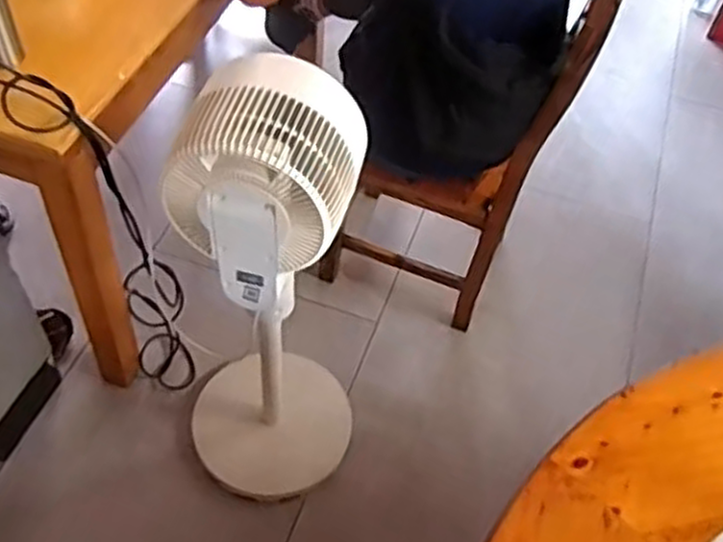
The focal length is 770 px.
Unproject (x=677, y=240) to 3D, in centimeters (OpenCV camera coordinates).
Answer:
(91.3, -8.8, 222.9)

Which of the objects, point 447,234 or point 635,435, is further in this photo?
point 447,234

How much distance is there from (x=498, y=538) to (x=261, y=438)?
0.86 meters

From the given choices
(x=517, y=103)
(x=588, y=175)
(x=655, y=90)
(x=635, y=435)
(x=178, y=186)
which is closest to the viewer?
(x=635, y=435)

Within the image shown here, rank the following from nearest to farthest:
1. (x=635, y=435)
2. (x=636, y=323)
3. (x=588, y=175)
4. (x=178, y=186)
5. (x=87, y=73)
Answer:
(x=635, y=435), (x=178, y=186), (x=87, y=73), (x=636, y=323), (x=588, y=175)

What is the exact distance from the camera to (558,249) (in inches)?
81.46

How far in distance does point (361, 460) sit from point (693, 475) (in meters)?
0.89

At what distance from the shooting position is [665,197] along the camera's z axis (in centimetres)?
230.0

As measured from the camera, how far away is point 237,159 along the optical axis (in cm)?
97.4

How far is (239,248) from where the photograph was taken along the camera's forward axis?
1.09 m

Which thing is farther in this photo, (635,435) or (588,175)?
(588,175)

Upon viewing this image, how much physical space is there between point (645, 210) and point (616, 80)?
650 mm

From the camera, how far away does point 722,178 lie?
233.6 cm

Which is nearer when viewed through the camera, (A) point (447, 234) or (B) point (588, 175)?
(A) point (447, 234)

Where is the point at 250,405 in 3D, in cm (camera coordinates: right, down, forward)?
(-23.7, 28.6, 164.5)

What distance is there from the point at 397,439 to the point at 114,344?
0.64m

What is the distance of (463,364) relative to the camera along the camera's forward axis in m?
1.81

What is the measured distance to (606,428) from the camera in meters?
0.91

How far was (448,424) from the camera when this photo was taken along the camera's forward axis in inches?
68.09

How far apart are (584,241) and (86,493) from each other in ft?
4.48

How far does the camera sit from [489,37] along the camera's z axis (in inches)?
47.76

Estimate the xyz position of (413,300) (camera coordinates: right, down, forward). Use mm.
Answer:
(131, 73, 1923)

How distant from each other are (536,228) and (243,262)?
3.886 feet
